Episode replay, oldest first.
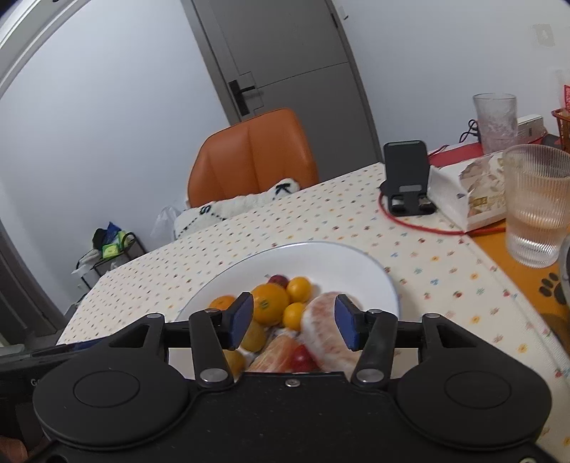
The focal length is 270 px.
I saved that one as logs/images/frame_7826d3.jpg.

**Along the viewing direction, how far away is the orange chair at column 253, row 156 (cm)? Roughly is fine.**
82

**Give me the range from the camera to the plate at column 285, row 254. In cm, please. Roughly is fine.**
28

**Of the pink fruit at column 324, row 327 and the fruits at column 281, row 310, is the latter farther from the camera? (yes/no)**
yes

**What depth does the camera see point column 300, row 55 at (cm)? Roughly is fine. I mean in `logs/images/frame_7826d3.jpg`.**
139

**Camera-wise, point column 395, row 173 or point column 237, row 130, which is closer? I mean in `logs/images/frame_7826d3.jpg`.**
point column 395, row 173

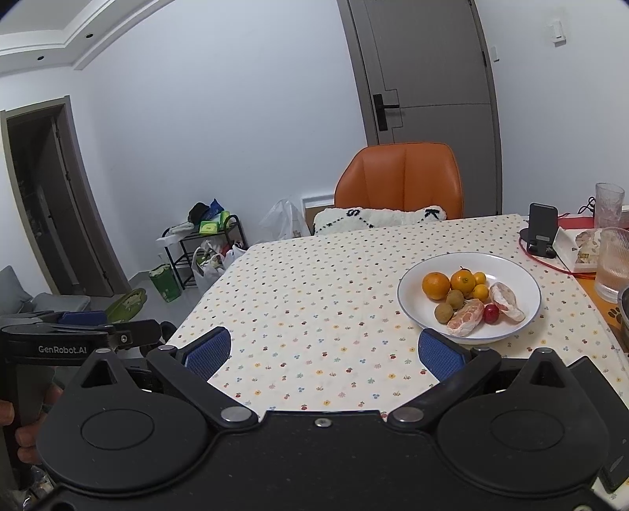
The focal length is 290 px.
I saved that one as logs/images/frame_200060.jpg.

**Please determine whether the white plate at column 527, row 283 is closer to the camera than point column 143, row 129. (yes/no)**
yes

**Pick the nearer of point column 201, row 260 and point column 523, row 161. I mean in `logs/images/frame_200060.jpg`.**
point column 523, row 161

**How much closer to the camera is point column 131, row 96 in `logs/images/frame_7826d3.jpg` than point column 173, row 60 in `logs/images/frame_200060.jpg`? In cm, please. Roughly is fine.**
25

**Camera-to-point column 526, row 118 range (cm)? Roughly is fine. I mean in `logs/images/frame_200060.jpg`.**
114

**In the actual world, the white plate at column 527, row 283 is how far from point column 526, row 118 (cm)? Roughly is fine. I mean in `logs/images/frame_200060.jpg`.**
136

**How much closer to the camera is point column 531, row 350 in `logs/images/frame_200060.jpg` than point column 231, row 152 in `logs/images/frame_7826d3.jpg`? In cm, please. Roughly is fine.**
55

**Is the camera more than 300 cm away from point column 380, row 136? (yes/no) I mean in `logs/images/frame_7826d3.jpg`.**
no

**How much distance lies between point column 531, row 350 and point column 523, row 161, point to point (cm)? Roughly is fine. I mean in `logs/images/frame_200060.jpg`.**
149

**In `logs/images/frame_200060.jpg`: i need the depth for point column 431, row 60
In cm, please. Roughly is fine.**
142

